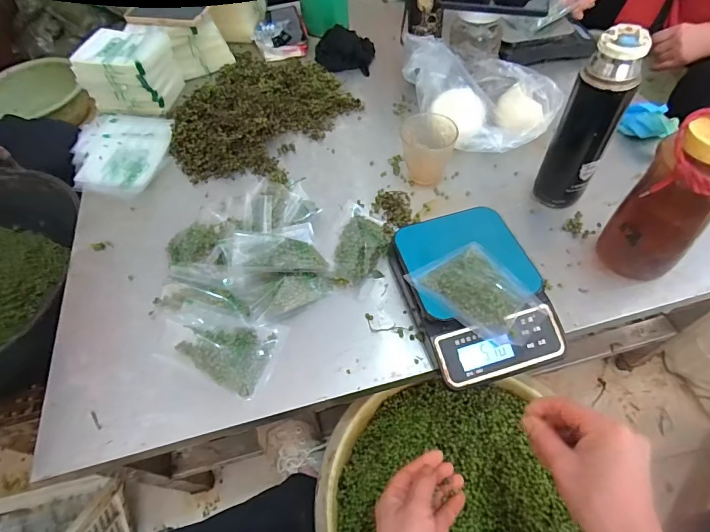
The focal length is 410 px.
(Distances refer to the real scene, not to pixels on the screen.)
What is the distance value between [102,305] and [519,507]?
0.60m

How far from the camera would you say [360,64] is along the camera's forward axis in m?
0.83

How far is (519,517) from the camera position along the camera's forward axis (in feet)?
1.59

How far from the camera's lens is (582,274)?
20.99 inches

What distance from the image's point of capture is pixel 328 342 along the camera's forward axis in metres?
0.51

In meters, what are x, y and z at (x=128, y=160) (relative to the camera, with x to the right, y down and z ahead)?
(-0.395, -0.184, 0.707)

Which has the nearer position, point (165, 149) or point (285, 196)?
point (285, 196)

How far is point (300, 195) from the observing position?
61.1cm

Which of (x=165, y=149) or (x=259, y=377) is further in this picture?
(x=165, y=149)

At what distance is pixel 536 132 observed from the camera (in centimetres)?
61.4

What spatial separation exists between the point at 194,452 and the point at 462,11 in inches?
32.50

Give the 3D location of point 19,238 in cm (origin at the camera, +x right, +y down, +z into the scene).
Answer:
(-69.4, -5.8, 83.9)

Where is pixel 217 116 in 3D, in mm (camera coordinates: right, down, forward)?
(-236, -257, 695)

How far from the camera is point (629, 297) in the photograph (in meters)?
0.51

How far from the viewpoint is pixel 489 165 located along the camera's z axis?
2.187 ft

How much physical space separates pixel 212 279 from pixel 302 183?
217mm

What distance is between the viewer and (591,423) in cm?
33.1

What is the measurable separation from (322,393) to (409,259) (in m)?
0.19

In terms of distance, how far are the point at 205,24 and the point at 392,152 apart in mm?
475

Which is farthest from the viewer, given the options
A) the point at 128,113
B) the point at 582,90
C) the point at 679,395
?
the point at 679,395

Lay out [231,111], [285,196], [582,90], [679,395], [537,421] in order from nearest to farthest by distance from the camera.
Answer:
1. [537,421]
2. [582,90]
3. [285,196]
4. [231,111]
5. [679,395]

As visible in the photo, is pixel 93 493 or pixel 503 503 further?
pixel 93 493

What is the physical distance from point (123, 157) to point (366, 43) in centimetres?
52.1
